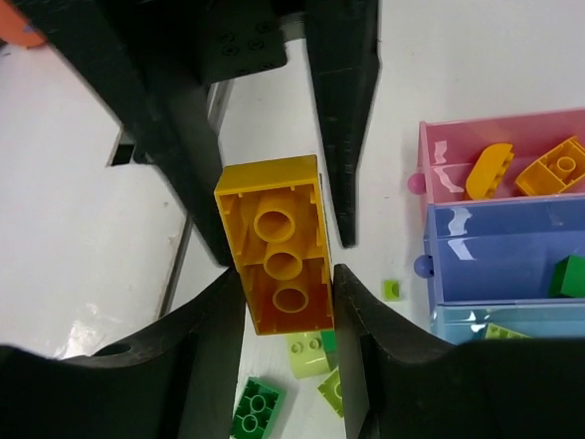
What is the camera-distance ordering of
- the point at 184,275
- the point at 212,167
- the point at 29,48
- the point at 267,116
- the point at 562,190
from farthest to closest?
the point at 29,48 → the point at 267,116 → the point at 184,275 → the point at 562,190 → the point at 212,167

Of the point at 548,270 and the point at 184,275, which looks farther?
the point at 184,275

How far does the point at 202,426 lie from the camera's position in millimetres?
86

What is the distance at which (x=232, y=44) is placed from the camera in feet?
0.479

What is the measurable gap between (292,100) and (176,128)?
35.0 cm

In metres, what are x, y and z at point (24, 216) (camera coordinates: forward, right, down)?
(0.489, -0.330, -0.004)

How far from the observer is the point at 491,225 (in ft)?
1.045

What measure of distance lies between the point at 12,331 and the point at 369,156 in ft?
1.397

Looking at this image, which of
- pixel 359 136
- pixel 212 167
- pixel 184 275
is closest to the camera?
pixel 359 136

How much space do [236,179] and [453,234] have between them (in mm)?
265

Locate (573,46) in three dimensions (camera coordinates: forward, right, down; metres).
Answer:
(0.390, 0.287, -0.177)

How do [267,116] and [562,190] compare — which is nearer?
[562,190]

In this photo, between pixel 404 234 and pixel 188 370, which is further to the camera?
pixel 404 234

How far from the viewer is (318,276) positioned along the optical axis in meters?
0.143

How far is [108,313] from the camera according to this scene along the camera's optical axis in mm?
408

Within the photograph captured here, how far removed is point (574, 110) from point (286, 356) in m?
0.309

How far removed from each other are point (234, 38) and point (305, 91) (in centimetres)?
32.2

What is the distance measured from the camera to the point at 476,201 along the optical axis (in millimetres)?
287

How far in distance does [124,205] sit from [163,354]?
42.3cm

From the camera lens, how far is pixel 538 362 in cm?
3.2

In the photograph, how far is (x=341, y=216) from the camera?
0.132 metres

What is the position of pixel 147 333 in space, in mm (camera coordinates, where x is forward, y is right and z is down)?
(86, -32, 25)

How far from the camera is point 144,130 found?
4.67 inches
